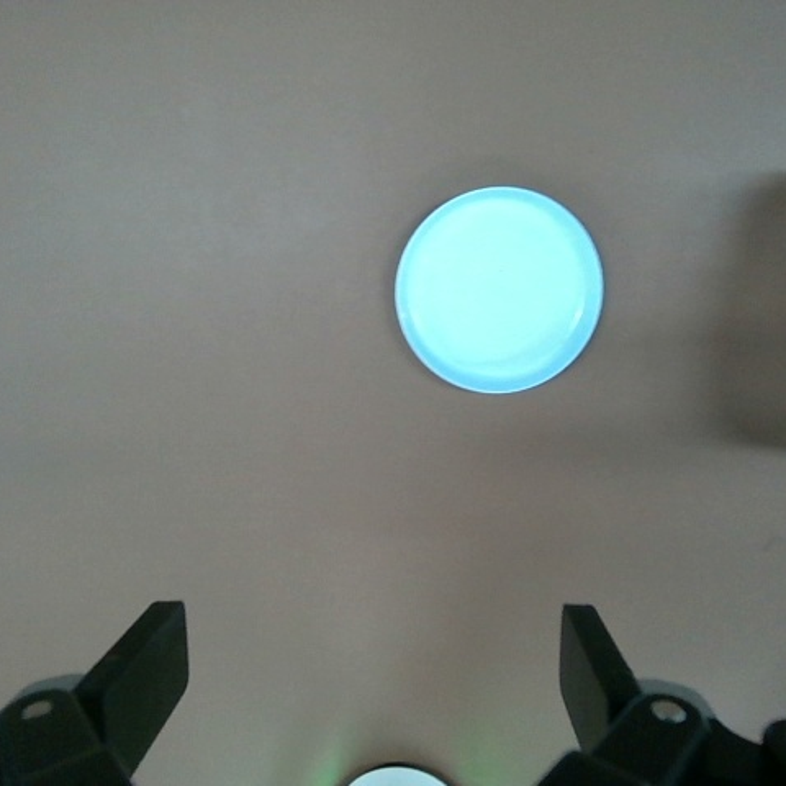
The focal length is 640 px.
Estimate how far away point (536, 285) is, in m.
0.582
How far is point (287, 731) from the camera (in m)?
0.702
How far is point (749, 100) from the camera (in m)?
0.548
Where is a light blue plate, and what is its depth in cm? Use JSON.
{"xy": [500, 279], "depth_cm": 58.2}
